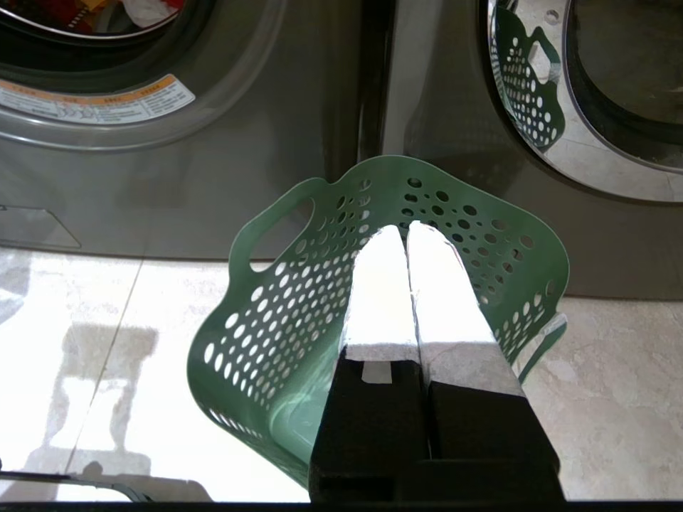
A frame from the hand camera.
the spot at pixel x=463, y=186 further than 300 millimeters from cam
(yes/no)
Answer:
Yes.
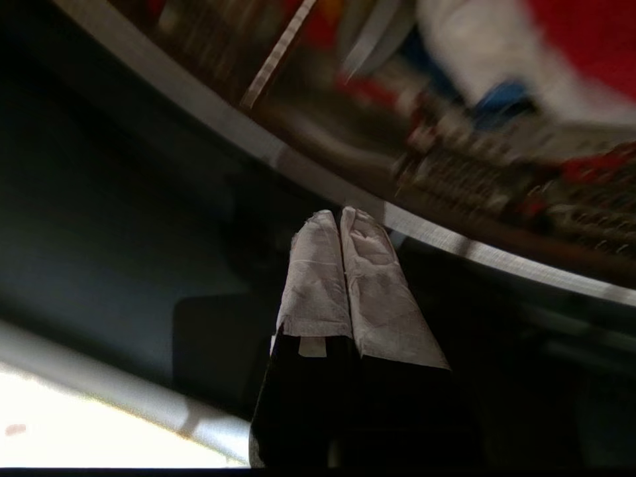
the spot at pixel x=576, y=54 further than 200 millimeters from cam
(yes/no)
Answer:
Yes.
